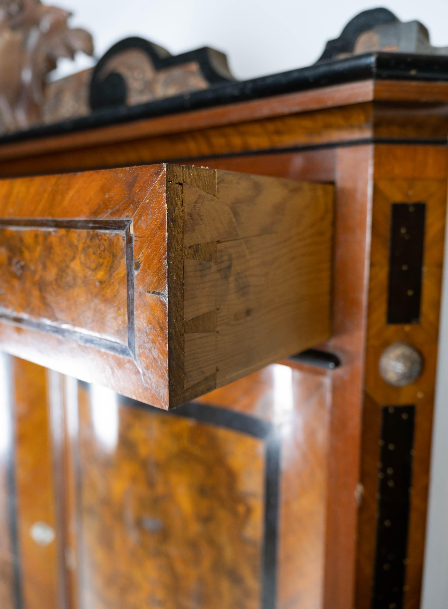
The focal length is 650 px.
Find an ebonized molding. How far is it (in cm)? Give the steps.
Pixel: (160, 62)
Edge pixels: (90, 81), (226, 57)
Span in the image = √((226 - 90)² + (81 - 57)²) = 138 px
Physical span ≈ 12.9 cm
Depth = focal length · physical span / span in the image = 650 · 12.9 / 138 = 60.8 cm
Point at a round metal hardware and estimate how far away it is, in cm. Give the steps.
Pixel: (400, 365)
Edge pixels: (388, 383), (412, 346)
Span in the image = √((412 - 388)² + (383 - 346)²) = 44 px
Physical span ≈ 3.3 cm
Depth = focal length · physical span / span in the image = 650 · 3.3 / 44 = 48.8 cm
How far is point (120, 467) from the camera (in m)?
0.640
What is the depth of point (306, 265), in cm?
44.8
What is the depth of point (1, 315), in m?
0.445
